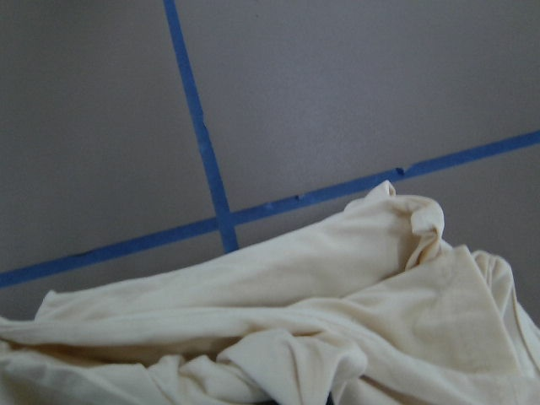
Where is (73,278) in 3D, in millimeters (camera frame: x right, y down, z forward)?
(-127, 50, 252)

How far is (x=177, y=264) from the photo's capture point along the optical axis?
0.829 feet

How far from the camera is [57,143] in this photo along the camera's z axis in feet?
0.981

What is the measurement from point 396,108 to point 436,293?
0.483ft

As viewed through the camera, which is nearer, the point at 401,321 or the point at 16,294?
the point at 401,321

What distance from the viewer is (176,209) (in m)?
0.271

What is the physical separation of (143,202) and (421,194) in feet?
0.636

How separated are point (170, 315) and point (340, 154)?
0.160 meters

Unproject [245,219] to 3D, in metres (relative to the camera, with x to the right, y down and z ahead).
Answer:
(-0.017, 0.013, 0.265)

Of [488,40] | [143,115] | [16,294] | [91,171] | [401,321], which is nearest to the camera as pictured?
[401,321]

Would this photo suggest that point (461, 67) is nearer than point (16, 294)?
No

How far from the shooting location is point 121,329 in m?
0.228

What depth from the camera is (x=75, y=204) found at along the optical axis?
0.275 meters

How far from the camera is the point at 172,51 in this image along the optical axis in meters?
0.337

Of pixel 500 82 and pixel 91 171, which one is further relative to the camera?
pixel 500 82

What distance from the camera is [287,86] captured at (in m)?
0.316

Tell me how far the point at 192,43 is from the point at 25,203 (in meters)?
0.186

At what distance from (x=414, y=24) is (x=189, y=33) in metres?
0.199

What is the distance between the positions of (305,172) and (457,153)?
11.2 centimetres

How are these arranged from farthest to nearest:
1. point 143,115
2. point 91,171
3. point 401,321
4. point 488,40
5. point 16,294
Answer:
point 488,40, point 143,115, point 91,171, point 16,294, point 401,321

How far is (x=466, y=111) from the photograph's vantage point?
0.983ft

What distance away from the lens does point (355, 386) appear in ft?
0.704

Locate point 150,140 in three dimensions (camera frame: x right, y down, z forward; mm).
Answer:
(-92, -46, 297)
